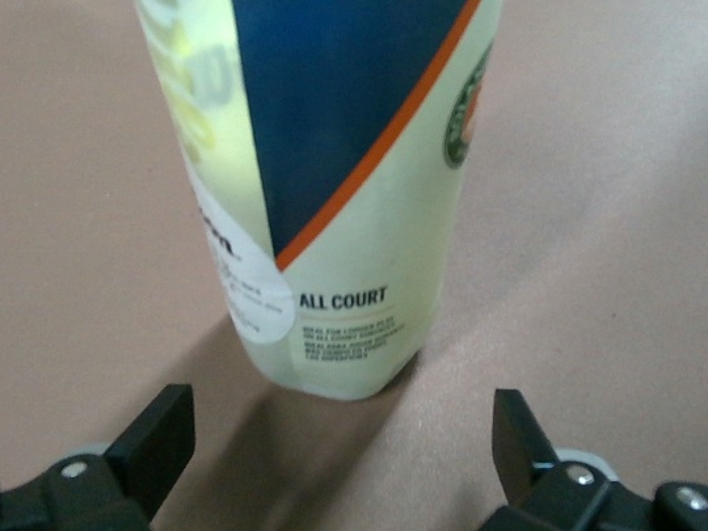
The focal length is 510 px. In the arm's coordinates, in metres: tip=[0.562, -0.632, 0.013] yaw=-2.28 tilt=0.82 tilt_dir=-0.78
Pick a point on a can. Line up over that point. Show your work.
Can: pixel (332, 142)
Spot straight below the gripper: (343, 434)
Offset right in the image ≈ -0.005 m
Offset up in the image ≈ 0.010 m
Image right, in the arm's axes = (cos(yaw), sin(yaw)) = (cos(-2.28), sin(-2.28)) = (-0.651, -0.759)
Image up, in the arm's axes = (-sin(yaw), cos(yaw)) = (0.759, -0.651)
Move = offset right × image right + offset up × image up = -0.005 × (-0.651, -0.759) + 0.010 × (0.759, -0.651) = (0.011, -0.003) m
New position = tip + move = (0.562, -0.632) + (0.011, -0.003) = (0.573, -0.635) m
Distance to move = √(0.011² + (-0.003)²) = 0.011 m
Lined up already (within 0.02 m)? 0.011 < 0.02, so yes
